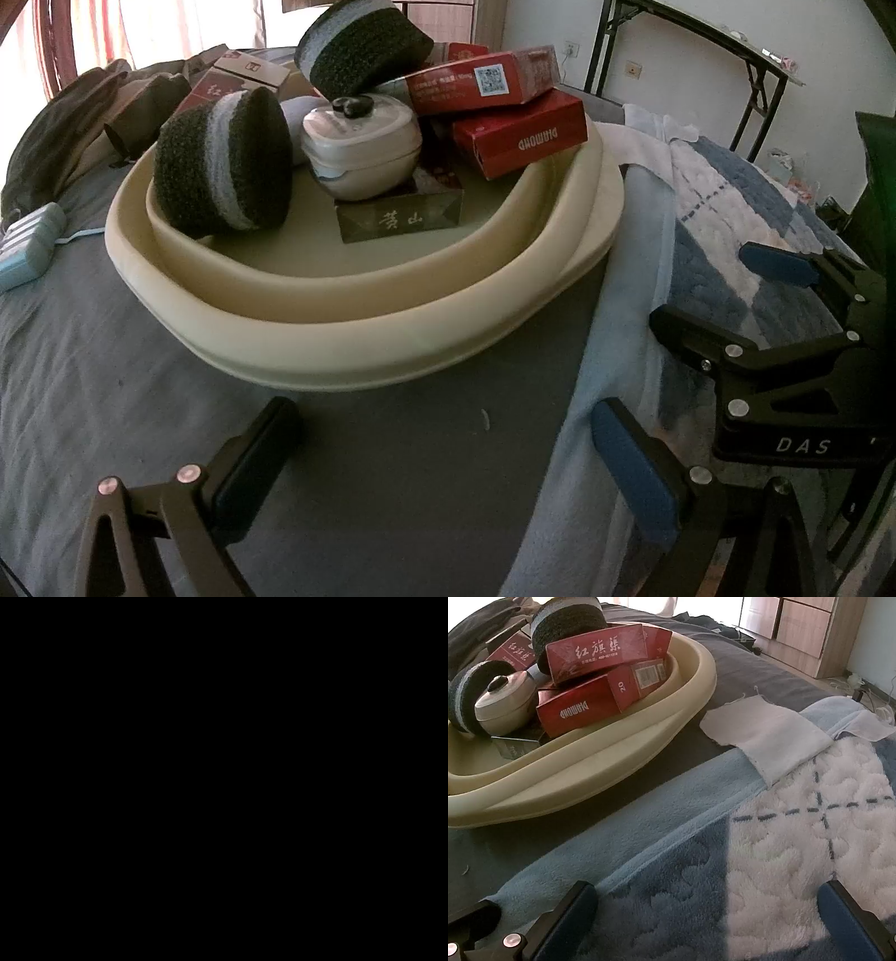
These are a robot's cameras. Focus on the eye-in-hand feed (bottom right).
Q1. Is the distance from the camera to the white cloth at <769, 736> greater than the distance to the spot at <736, 849>?
A1. yes

Q2. Is the distance from the camera to the spot at <714, 630> greater than the distance to the spot at <791, 688>?
A2. yes

Q3. Is the distance from the camera to the spot at <723, 723> greater than the distance to the spot at <818, 766>?
A3. yes

Q4. I want to know how far the spot at <691, 779> is from the camera. I need it in centimeters. Just the number.
A4. 15

Q5. Can you tell how far the spot at <884, 739> is from the camera? I need it in centimeters. Just the number.
A5. 16

